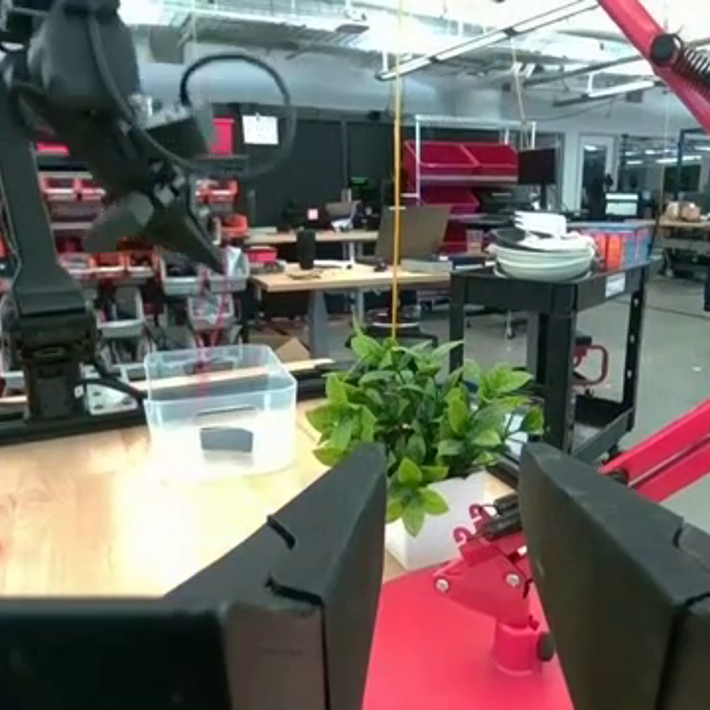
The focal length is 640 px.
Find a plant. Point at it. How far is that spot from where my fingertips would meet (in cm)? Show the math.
Where the fingertips would meet: pixel (450, 467), depth ~ 10.9 cm
Plant: pixel (444, 423), depth ~ 39.4 cm
Ahead = object depth - fingertip depth = 39.4 - 10.9 = 28.5 cm
Right of the fingertips ~ 2.4 cm
Down from the fingertips ~ 2.1 cm
Straight-line distance = sqrt(ahead**2 + right**2 + down**2) = sqrt(28.5**2 + 2.4**2 + 2.1**2) = 28.7 cm
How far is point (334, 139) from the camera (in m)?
4.57
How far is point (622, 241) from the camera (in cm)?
217.6
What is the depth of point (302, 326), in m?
2.80
